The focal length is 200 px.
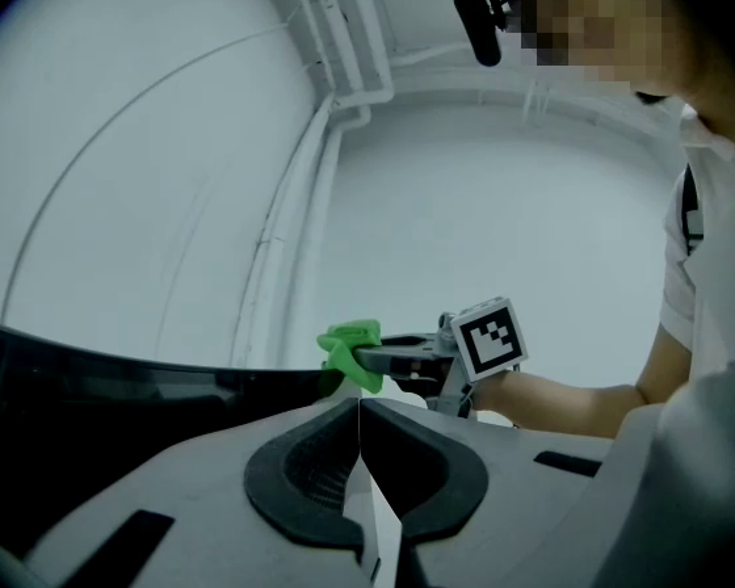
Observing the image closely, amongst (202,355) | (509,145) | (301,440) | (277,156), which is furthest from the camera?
(509,145)

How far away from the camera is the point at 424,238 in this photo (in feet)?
2.946

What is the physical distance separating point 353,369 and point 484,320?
0.164m

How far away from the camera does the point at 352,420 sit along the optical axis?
0.094 meters

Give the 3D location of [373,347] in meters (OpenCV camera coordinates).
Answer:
(0.008, 0.069, 0.252)

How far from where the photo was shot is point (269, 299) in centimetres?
49.6

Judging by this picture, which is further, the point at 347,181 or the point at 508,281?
the point at 347,181

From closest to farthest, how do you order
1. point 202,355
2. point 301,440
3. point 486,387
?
point 301,440, point 486,387, point 202,355

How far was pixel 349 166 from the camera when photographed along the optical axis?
4.034 feet

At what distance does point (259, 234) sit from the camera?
1.968 ft

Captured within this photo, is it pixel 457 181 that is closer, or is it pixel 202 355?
pixel 202 355

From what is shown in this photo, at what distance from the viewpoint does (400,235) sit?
3.036ft

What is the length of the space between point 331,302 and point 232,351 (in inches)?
18.20

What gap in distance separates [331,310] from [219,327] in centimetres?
46.5

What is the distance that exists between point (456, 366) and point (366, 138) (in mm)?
1741

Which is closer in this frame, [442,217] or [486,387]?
[486,387]

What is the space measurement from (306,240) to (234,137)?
1.540ft

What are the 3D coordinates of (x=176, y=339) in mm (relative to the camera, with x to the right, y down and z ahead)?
(-420, 97, 321)

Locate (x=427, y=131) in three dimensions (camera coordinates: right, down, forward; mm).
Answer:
(467, -1233, 1255)

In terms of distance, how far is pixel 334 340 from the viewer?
0.867 feet

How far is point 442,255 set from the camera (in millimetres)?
849

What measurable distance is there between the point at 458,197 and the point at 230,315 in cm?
114.2

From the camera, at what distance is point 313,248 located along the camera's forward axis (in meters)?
0.796
